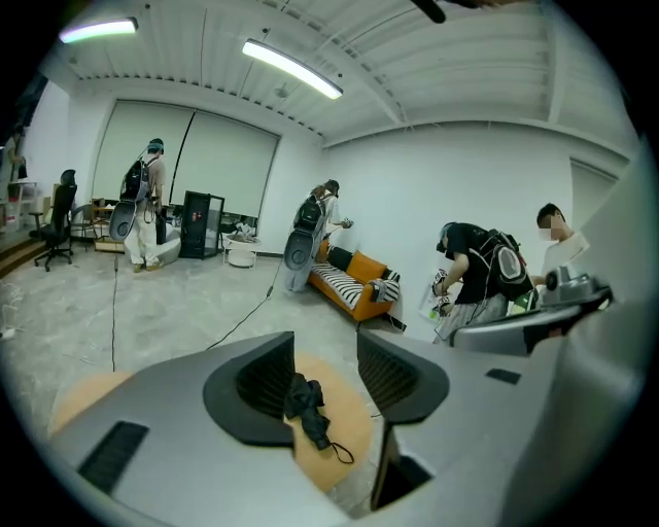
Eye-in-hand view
The umbrella @ column 306, row 402 appears at a camera distance of 1 foot.
The camera sees the spot at pixel column 298, row 130 at a depth of 8 feet.
From the camera's viewpoint, the farther of the spot at pixel column 326, row 280 and the spot at pixel column 239, row 152 is the spot at pixel column 239, row 152.
The picture puts the spot at pixel column 229, row 266 at a depth of 7 feet.
